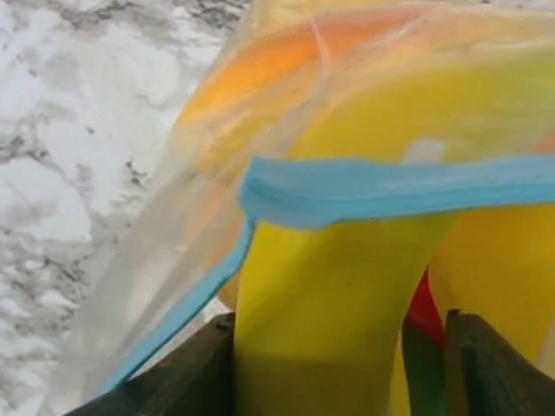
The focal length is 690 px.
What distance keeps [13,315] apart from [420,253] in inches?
15.97

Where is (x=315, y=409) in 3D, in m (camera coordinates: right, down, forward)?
(0.007, 0.038, 0.128)

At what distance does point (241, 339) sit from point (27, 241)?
1.169 feet

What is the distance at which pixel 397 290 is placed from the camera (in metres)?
0.123

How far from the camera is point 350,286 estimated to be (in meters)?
0.122

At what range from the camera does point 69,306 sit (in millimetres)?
447

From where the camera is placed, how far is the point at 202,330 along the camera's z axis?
0.135 m

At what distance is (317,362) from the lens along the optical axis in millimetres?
126

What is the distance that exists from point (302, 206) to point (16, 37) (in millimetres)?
387

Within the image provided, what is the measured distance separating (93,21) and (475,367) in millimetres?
349

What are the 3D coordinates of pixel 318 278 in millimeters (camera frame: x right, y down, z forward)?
(8, 13, 123)

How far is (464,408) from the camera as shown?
127 millimetres

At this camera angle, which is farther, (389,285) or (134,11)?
(134,11)

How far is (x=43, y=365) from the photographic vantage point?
1.523 feet

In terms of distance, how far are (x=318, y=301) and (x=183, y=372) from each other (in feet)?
0.089

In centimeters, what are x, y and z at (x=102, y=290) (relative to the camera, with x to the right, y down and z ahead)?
(-10.1, 4.9, 41.9)

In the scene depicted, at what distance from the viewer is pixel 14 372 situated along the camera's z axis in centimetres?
47.8

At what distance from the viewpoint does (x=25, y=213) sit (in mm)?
455
